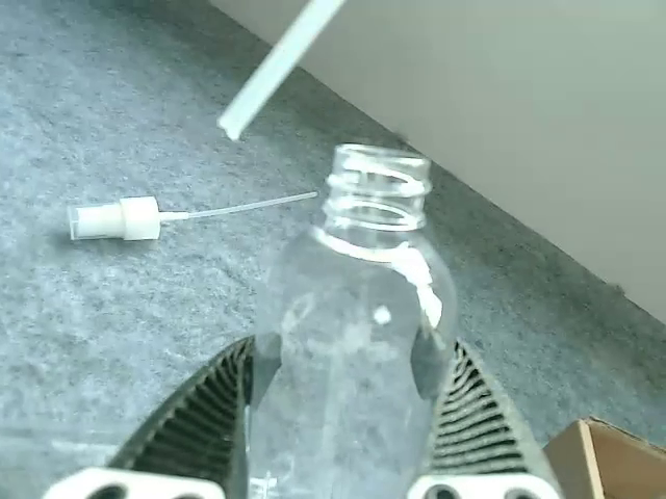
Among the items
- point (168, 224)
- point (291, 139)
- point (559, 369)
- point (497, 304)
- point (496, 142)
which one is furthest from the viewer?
point (496, 142)

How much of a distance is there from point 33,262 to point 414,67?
36.7 cm

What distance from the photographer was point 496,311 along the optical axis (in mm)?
325

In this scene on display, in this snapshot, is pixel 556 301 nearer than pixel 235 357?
No

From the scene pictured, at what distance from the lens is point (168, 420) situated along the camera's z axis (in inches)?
3.31

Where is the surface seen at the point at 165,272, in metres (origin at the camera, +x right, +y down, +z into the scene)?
(-0.093, 0.012, 0.244)

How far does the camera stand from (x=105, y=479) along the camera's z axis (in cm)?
6.7

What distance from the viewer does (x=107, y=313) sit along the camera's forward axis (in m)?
0.21

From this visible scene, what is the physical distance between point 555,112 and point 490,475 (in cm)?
38.4

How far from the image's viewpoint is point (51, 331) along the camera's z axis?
0.20 metres

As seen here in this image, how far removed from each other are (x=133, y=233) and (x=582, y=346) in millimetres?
299

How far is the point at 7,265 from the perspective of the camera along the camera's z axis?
0.21m

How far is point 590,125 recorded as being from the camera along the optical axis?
38.3cm

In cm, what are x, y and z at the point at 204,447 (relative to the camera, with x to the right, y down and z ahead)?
(-2.5, 3.5, 8.4)

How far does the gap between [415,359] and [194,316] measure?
16.0cm

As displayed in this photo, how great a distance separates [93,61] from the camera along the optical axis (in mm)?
374

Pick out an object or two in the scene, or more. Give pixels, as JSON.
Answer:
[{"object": "clear open-necked bottle", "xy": [360, 333]}]

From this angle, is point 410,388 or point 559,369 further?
point 559,369
